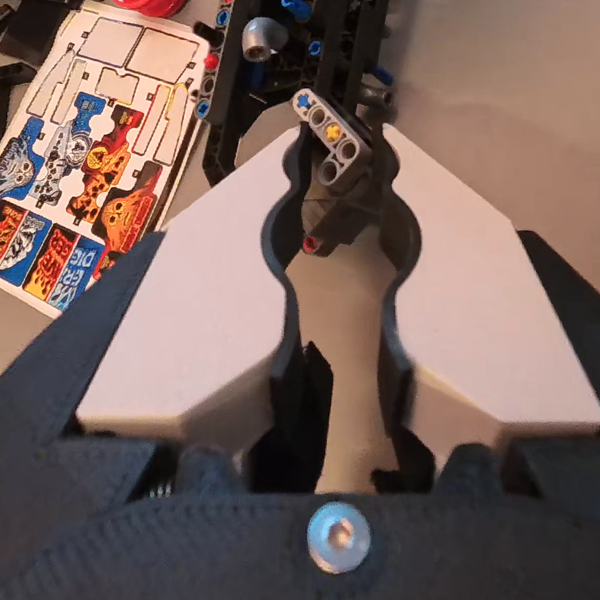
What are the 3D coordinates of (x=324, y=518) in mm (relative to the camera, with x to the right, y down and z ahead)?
(3, 21, 58)

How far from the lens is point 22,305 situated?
0.801 ft

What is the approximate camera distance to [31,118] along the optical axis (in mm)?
251

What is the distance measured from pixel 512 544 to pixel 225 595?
2.7cm

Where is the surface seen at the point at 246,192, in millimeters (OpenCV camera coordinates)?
(-11, -23, 103)

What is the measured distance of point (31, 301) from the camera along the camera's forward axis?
0.795 feet

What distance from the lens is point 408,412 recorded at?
3.03 inches

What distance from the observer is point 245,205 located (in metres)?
0.100

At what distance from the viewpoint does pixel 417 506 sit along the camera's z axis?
57 mm

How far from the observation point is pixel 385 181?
0.401 feet

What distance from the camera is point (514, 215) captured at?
17.3 cm

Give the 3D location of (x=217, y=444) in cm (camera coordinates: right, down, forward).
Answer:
(-1.0, 1.7, 7.4)

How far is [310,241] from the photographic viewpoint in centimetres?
15.5
